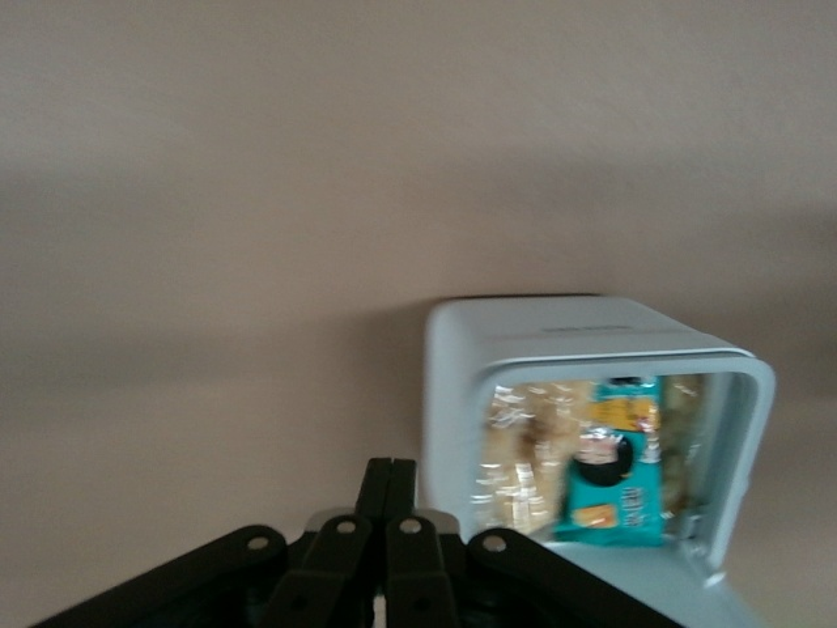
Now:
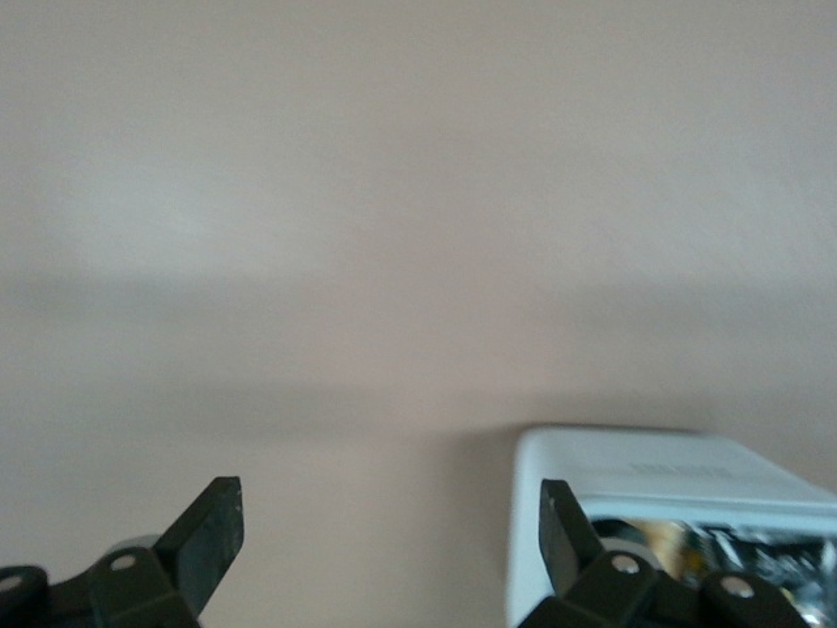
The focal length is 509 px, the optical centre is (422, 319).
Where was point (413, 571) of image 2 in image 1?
[330, 452]
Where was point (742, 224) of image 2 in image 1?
[652, 73]
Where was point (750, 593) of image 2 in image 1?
on the gripper
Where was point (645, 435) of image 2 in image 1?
[552, 299]
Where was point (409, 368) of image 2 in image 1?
[307, 246]
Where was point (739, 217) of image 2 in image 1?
[650, 66]
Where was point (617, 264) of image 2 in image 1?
[526, 121]
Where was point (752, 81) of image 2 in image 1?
out of view
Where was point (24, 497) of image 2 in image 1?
out of view
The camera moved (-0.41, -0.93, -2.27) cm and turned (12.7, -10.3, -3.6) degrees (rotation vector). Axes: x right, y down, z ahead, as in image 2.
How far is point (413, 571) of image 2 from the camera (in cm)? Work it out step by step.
Match in image 1: (330, 452)
Lens distortion: small
Corrected for the turn = (330, 452) rotated by (-12.7, 10.3, 3.6) degrees = (407, 575)
Disparity in x = 407 − 413 = -6 px, too small to triangulate
Estimated depth ≈ 34.8 cm
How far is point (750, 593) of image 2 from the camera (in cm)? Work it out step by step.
Match in image 1: it moves with the camera, so can't triangulate
Estimated depth ≈ 9.3 cm
